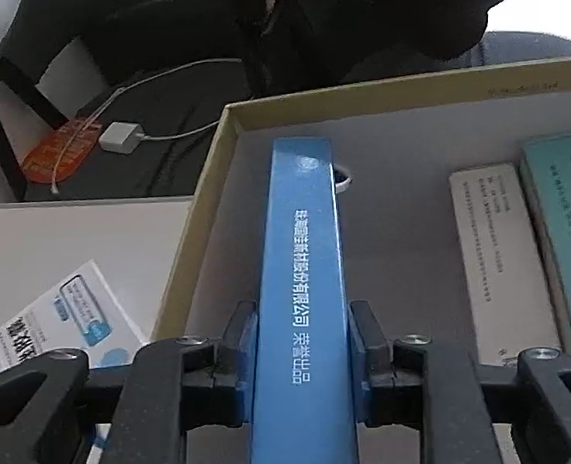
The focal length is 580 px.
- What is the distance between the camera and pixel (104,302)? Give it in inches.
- 11.9 in.
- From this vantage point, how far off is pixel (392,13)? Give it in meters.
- 0.725 m.
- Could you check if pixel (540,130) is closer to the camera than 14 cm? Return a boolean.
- False
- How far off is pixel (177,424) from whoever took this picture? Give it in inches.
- 2.9 in.
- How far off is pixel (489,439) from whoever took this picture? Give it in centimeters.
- 6.7 cm.
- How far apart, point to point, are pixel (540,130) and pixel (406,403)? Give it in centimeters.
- 16.5 cm.
